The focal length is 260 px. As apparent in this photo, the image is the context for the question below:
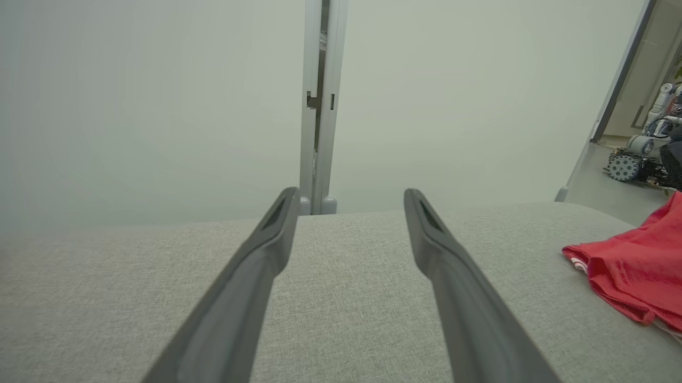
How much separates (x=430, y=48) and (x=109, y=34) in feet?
2.060

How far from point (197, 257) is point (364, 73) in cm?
49.0

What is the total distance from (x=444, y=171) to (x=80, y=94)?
33.07 inches

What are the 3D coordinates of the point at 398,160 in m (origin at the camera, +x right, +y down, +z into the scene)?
(0.156, -0.059, 0.696)

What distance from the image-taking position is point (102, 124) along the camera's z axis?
1.565 ft

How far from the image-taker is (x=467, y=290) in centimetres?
6.4

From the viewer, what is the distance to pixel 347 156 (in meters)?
0.650

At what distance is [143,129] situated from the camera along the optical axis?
501 millimetres

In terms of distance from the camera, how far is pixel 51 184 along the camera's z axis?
491 millimetres

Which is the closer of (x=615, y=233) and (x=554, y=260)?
(x=554, y=260)

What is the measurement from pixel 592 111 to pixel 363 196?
835 mm

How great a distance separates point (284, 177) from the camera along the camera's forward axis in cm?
62.8

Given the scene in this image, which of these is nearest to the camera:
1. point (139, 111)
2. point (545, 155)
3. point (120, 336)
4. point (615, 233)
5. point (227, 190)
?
point (120, 336)

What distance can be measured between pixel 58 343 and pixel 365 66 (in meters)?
0.602

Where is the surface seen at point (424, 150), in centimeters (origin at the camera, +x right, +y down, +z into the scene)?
(22.7, -8.8, 70.2)

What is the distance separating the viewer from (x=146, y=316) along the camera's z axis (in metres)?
0.191

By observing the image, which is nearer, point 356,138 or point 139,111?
point 139,111

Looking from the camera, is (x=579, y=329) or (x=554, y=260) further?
(x=554, y=260)

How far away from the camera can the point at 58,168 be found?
19.04 inches

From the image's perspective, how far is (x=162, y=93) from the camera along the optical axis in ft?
1.593

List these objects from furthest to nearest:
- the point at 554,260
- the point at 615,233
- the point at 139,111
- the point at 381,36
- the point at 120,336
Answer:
the point at 381,36, the point at 139,111, the point at 615,233, the point at 554,260, the point at 120,336

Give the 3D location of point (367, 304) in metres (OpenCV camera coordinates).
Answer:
(0.024, 0.104, 0.221)

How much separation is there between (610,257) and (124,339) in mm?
442
